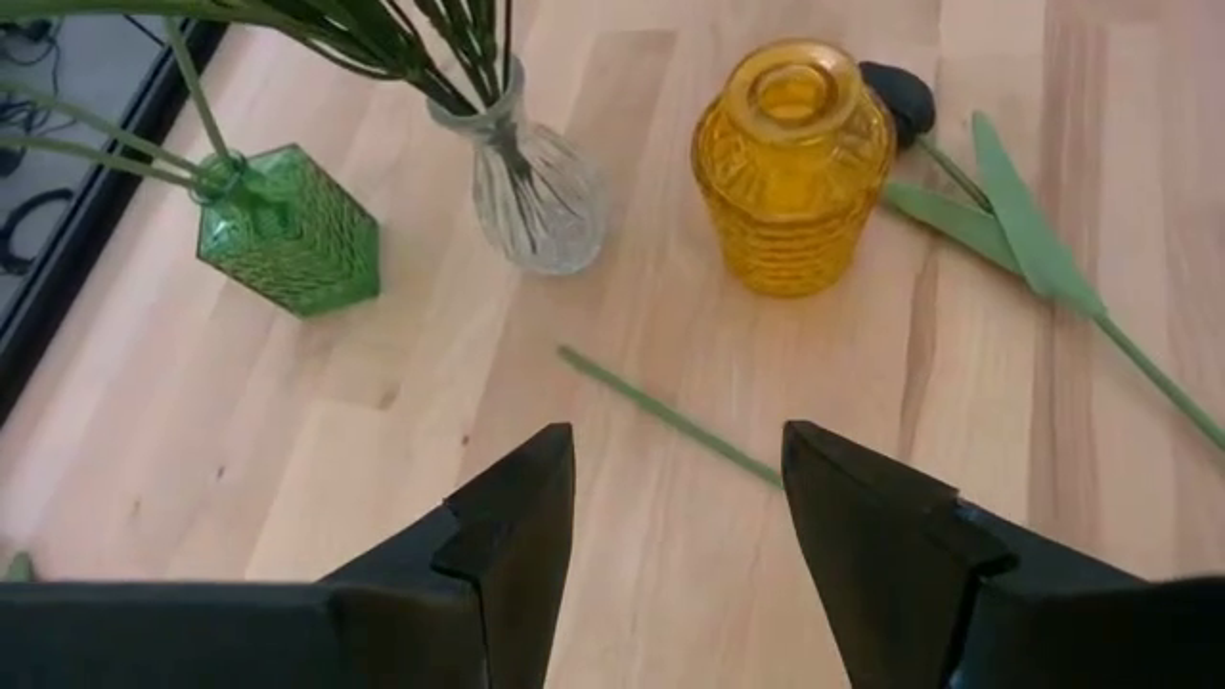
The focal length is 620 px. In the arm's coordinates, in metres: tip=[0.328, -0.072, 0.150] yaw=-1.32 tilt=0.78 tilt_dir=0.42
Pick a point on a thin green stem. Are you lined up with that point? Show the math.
Thin green stem: pixel (1180, 399)
Going straight down, the gripper lands at: (711, 550)
Error right in the image ≈ 0.180 m
Error up in the image ≈ 0.049 m
Image right, in the arm's axes = (cos(yaw), sin(yaw)) = (cos(-1.32), sin(-1.32)) = (0.248, -0.969)
Image up, in the arm's axes = (-sin(yaw), cos(yaw)) = (0.969, 0.248)
Move = error right × image right + error up × image up = 0.180 × (0.248, -0.969) + 0.049 × (0.969, 0.248) = (0.092, -0.162) m
Target = tip + move = (0.328, -0.072) + (0.092, -0.162) = (0.420, -0.234) m
Distance to move = √(0.092² + (-0.162)²) = 0.186 m
Lined up (within 0.02 m)? 0.186 ≥ 0.02, so no
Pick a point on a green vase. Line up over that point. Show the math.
Green vase: pixel (288, 240)
Going straight down, the gripper lands at: (711, 550)
Error right in the image ≈ -0.181 m
Error up in the image ≈ 0.134 m
Image right, in the arm's axes = (cos(yaw), sin(yaw)) = (cos(-1.32), sin(-1.32)) = (0.248, -0.969)
Image up, in the arm's axes = (-sin(yaw), cos(yaw)) = (0.969, 0.248)
Move = error right × image right + error up × image up = -0.181 × (0.248, -0.969) + 0.134 × (0.969, 0.248) = (0.085, 0.209) m
Target = tip + move = (0.328, -0.072) + (0.085, 0.209) = (0.413, 0.137) m
Distance to move = √(0.085² + 0.209²) = 0.226 m
Already lined up (within 0.02 m)? 0.226 ≥ 0.02, so no
